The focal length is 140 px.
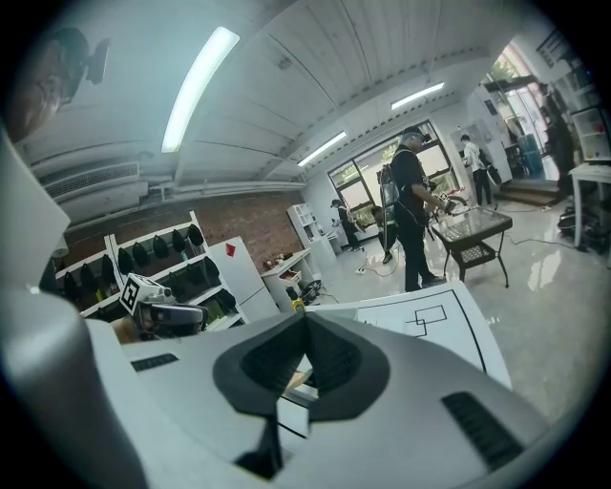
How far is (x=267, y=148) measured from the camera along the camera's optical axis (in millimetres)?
2443

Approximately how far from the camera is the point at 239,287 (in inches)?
69.25

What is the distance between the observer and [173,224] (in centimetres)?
176.4

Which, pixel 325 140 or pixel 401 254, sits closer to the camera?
pixel 401 254

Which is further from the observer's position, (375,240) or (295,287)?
(375,240)

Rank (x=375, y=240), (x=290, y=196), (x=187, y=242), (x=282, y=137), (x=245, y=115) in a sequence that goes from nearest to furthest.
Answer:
(x=245, y=115) → (x=187, y=242) → (x=282, y=137) → (x=375, y=240) → (x=290, y=196)

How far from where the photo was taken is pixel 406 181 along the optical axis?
1044 mm

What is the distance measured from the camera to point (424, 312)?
36.8 cm

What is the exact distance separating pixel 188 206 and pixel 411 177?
307.4 centimetres

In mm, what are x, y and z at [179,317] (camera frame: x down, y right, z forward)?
(125, -211, 178)

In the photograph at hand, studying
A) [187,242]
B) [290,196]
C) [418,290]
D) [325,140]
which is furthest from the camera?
[290,196]

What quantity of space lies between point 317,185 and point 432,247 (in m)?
3.542

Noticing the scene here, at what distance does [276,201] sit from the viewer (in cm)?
379.5

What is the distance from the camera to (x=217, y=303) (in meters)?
1.619

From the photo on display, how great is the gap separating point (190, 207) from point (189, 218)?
20.2cm

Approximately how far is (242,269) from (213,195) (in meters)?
1.536

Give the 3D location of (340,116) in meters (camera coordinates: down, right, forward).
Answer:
(-2.172, 0.589, 1.966)

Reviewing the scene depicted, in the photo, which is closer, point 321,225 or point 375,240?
point 375,240

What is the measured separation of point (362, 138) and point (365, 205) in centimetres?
191.4

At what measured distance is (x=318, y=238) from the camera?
3.961m

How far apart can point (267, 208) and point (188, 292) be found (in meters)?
2.585

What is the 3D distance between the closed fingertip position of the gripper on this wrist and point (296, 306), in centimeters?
55.3

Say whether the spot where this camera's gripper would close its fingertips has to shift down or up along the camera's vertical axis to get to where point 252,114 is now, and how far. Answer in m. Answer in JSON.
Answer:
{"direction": "up", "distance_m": 1.779}

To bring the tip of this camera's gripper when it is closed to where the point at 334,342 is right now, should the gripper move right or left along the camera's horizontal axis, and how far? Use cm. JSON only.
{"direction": "right", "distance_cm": 2.4}

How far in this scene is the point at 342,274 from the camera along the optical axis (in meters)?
2.842

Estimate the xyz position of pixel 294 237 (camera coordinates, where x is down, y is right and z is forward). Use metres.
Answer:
(-0.153, -0.310, 3.915)

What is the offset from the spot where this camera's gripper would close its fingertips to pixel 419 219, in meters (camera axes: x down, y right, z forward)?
(-0.264, 1.015, 0.973)
